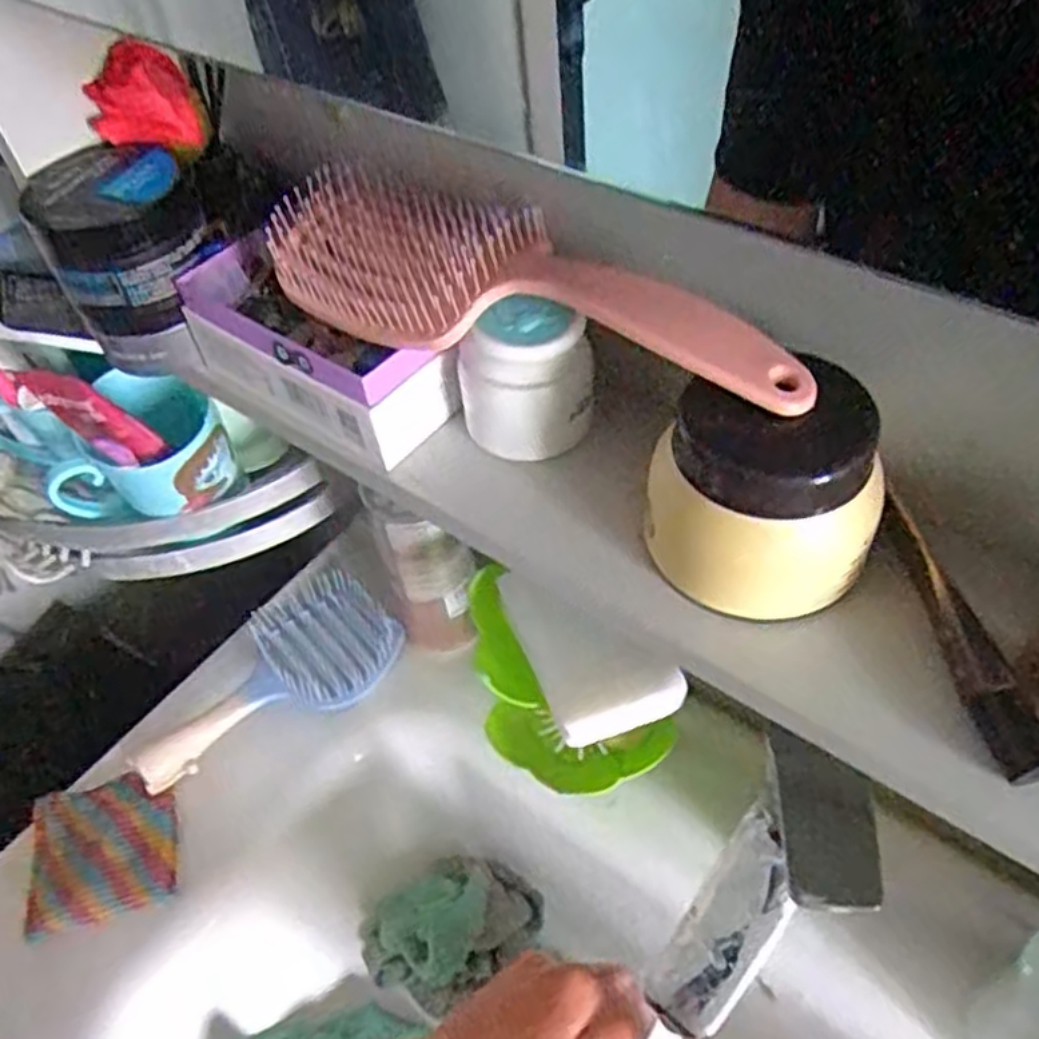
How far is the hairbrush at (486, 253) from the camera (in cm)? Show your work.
Opposite edges: (267, 253), (812, 374)
Real span across the line of sight ≈ 21.2 cm
Span in the image = √((812 − 267)² + (374 − 253)²) = 558 px
Focal length ≈ 880 px
Distance from the camera = focal length × real span / span in the image = 880 × 21.2 / 558 = 33.4 cm
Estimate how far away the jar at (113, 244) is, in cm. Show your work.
Opposite edges: (125, 147), (125, 371)
Real span across the line of sight ≈ 10.7 cm
Span in the image = 371 − 147 = 224 px
Distance from the camera = focal length × real span / span in the image = 880 × 10.7 / 224 = 42.0 cm
